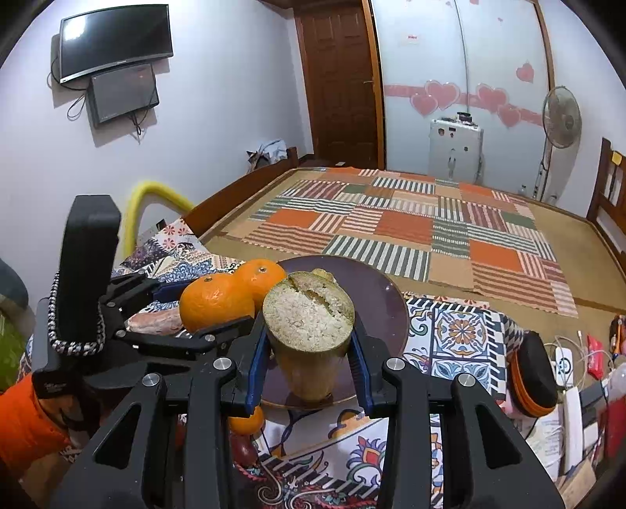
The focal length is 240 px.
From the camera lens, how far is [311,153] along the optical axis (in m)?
2.767

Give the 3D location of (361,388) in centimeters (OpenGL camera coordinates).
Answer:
(1.9, -4.5, -7.4)

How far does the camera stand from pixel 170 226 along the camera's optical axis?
2.329ft

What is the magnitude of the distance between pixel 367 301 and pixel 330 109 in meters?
2.694

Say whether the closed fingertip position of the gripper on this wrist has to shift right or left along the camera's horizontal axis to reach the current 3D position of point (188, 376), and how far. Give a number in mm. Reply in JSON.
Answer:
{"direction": "left", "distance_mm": 42}

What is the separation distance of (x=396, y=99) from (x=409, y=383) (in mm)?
2070

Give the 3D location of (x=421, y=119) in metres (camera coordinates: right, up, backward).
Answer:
(0.909, 1.109, -1.518)

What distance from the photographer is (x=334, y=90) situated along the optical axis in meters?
2.153

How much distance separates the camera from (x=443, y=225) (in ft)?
2.309

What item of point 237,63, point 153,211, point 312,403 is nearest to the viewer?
point 312,403

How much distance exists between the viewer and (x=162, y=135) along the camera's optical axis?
3.651ft

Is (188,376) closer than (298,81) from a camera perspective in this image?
Yes

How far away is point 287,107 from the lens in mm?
2205

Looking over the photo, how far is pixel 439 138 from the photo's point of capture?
1266mm

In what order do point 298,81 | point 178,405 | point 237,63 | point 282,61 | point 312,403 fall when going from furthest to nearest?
point 298,81 → point 282,61 → point 237,63 → point 312,403 → point 178,405

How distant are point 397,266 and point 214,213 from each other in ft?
2.263

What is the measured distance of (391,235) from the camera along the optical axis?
0.694m

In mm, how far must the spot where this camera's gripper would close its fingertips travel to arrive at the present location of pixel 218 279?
97

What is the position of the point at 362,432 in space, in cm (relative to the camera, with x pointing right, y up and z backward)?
(4.5, -13.7, -15.3)

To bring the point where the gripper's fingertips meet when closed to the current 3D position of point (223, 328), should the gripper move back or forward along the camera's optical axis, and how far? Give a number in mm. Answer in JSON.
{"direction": "forward", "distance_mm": 29}

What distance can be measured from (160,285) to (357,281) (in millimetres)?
205

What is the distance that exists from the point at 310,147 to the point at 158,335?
2951 mm

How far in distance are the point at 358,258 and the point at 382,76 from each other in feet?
5.659

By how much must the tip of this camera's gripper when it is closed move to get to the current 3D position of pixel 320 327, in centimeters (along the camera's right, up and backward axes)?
(0.5, 0.9, 3.2)

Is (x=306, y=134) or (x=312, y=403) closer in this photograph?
(x=312, y=403)

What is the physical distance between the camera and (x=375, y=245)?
0.666 meters

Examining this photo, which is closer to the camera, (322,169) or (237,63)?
(322,169)
